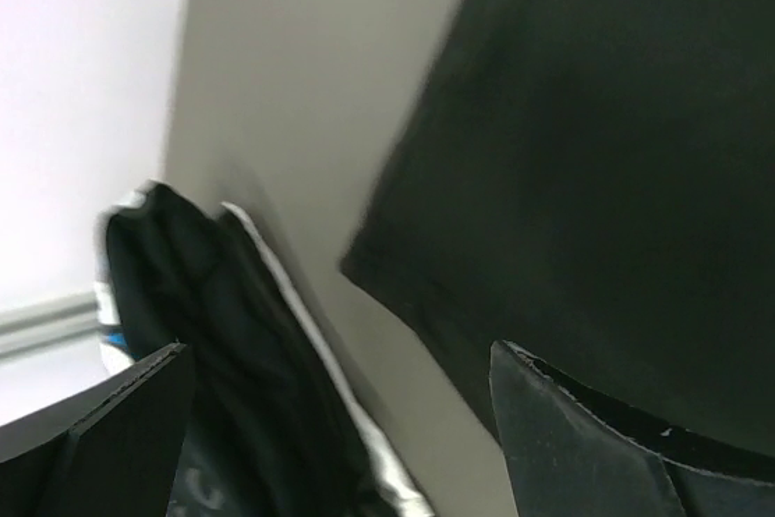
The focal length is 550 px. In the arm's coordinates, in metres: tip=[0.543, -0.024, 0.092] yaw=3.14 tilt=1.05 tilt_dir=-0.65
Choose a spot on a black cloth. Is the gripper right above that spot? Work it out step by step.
Black cloth: pixel (572, 208)
Where the gripper would land: (492, 308)
Error right in the image ~ 0.024 m
Error up in the image ~ 0.037 m
Image right, in the arm's axes = (cos(yaw), sin(yaw)) = (cos(3.14), sin(3.14)) = (-1.000, 0.002)
Image up, in the arm's axes = (-sin(yaw), cos(yaw)) = (-0.002, -1.000)
Move = error right * image right + error up * image up = 0.024 * (-1.000, 0.002) + 0.037 * (-0.002, -1.000) = (-0.024, -0.037) m
Goal = tip + move = (0.543, -0.024) + (-0.024, -0.037) = (0.519, -0.061) m
Distance to move = sqrt((-0.024)**2 + (-0.037)**2) = 0.044 m
Lined up (within 0.02 m)? 0.044 >= 0.02, so no
